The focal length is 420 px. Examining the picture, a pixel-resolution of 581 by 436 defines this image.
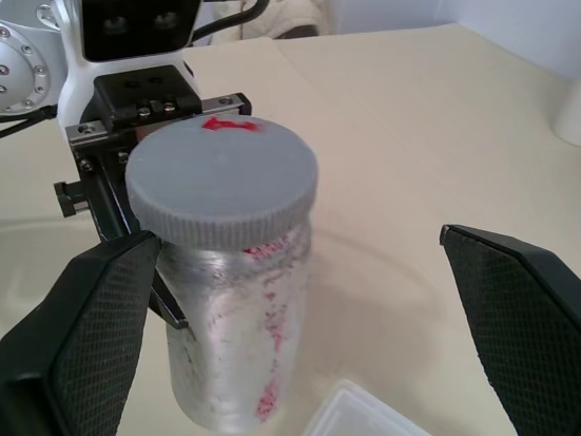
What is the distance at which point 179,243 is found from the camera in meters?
0.101

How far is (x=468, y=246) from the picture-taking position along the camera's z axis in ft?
0.308

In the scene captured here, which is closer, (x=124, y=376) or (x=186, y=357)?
(x=124, y=376)

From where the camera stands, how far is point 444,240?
106 mm

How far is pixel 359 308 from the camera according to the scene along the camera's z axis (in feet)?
0.998

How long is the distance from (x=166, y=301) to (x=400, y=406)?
0.182 metres

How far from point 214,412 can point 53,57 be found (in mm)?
187

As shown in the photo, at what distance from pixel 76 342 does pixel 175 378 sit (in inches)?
3.76

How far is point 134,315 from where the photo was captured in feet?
0.273

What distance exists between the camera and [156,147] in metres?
0.118

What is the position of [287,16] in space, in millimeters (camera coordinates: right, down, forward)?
(-9, -535, 1077)

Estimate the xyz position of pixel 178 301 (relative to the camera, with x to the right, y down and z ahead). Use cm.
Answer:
(-3.3, 2.4, 12.1)

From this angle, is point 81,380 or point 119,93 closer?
point 81,380

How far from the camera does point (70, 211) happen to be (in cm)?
17.4

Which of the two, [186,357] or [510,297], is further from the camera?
[186,357]

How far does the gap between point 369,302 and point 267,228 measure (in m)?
0.225

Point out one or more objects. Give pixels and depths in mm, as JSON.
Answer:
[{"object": "ribbed lid", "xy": [221, 182], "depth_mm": 106}]

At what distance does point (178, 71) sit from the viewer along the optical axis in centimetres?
17.3
